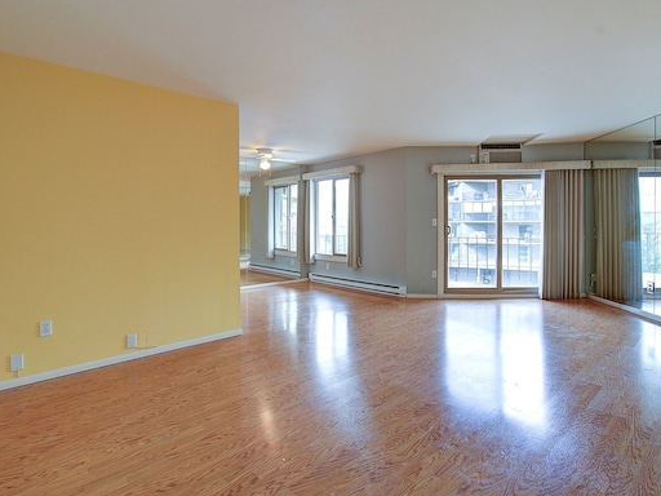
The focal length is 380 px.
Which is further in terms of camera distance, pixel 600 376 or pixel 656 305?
pixel 656 305

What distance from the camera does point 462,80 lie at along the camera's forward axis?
10.2 ft

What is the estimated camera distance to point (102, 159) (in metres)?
3.14

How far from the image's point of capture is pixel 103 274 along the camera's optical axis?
10.4 feet

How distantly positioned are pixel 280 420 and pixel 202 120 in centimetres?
279

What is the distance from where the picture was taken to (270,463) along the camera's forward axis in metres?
1.88

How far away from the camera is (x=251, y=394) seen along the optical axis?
2.64 m

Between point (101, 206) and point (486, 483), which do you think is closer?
point (486, 483)

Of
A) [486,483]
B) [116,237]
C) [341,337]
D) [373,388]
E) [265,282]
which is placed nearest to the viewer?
[486,483]

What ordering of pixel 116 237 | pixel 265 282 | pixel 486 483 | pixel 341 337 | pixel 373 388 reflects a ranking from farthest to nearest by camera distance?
1. pixel 265 282
2. pixel 341 337
3. pixel 116 237
4. pixel 373 388
5. pixel 486 483

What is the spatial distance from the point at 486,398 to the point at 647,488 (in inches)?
37.0

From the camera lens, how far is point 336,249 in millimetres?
7203

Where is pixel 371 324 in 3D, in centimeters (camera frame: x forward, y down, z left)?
(437, 89, -48)

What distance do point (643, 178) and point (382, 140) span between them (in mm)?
3444

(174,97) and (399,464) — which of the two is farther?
(174,97)

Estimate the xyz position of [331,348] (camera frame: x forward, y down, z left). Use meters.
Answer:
(3.57, 0.94, -0.01)

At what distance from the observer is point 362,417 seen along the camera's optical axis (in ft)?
7.49

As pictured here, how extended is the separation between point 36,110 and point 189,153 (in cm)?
112

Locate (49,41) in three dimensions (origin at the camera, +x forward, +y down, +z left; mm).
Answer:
(2566, -1378, 1871)

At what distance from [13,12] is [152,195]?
150cm

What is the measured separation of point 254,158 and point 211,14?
445 centimetres

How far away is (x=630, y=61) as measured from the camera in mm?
2703

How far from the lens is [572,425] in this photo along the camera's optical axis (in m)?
2.14
